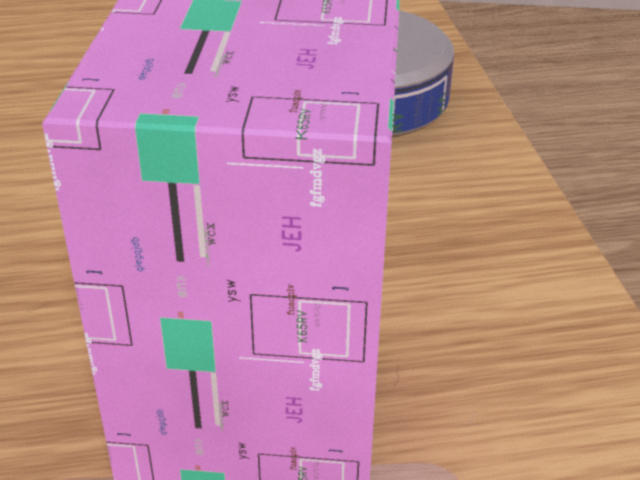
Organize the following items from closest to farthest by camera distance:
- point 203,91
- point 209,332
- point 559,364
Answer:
point 203,91 < point 209,332 < point 559,364

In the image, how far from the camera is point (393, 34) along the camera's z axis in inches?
8.11

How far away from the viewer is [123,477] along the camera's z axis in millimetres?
242

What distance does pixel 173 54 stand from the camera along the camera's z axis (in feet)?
0.649

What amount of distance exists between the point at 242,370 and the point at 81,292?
40 mm

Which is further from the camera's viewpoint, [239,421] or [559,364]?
[559,364]

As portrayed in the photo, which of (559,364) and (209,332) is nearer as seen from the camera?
(209,332)

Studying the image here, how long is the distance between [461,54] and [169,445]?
365 mm

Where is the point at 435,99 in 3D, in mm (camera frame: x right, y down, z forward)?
(57, -69, 467)

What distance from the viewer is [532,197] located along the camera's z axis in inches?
16.98

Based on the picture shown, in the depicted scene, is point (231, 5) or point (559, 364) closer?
point (231, 5)

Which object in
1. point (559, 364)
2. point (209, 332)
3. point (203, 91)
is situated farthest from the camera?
point (559, 364)

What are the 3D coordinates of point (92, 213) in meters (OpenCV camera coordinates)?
(-0.046, -0.005, 0.190)

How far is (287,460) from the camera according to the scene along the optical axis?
232 millimetres

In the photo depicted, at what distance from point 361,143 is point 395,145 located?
0.965 ft

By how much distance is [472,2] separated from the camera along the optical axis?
2637 millimetres

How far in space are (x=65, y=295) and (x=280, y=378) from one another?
0.612 ft

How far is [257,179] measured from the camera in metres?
0.181

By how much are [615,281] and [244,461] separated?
0.209 m

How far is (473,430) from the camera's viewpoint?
1.062 ft

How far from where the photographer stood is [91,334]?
0.211 metres

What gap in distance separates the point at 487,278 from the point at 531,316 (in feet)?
0.087

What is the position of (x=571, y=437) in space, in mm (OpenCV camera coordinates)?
(85, 67, 322)
